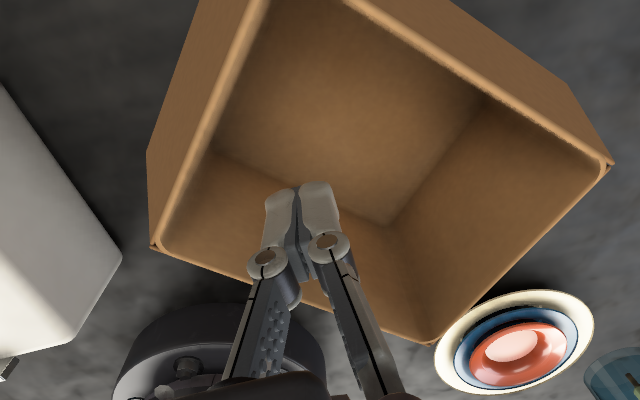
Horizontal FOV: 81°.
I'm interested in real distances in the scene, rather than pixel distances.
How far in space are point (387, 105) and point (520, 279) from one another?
0.223 meters

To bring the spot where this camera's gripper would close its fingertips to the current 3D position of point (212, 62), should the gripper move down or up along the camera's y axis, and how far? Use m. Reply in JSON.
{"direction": "up", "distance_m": 0.061}

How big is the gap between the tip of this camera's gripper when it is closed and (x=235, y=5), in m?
0.081

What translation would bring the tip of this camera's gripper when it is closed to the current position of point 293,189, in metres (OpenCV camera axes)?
(-0.004, -0.013, 0.008)

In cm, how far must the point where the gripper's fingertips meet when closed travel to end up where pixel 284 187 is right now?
14.8

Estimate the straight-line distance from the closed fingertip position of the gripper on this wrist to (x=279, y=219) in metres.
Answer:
0.011

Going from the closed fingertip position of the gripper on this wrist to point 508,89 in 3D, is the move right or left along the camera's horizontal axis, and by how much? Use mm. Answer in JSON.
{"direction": "right", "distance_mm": 78}

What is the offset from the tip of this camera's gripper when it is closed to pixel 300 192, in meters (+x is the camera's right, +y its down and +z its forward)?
(-0.001, -0.012, 0.003)

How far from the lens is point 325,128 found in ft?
0.869

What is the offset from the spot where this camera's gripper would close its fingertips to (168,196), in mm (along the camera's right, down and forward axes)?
(-57, -11, 26)

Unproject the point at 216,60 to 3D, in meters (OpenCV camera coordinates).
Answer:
(-0.038, -0.051, 0.137)

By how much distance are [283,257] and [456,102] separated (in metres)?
0.207

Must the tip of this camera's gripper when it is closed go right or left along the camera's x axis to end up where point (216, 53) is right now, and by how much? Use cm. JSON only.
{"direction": "left", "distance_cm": 3.3}

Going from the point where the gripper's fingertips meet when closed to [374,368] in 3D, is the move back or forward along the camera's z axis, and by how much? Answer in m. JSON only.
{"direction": "back", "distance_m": 0.056}

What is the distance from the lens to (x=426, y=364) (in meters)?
0.413

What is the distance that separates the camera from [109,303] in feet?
1.119

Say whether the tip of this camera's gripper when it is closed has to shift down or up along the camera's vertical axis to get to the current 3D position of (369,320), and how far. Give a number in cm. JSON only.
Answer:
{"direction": "down", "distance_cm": 1.7}

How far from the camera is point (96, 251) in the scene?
279 millimetres

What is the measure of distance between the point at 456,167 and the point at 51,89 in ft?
0.896

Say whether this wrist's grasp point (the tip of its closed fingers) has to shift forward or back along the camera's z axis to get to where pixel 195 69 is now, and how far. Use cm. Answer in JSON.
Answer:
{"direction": "forward", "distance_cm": 3.2}
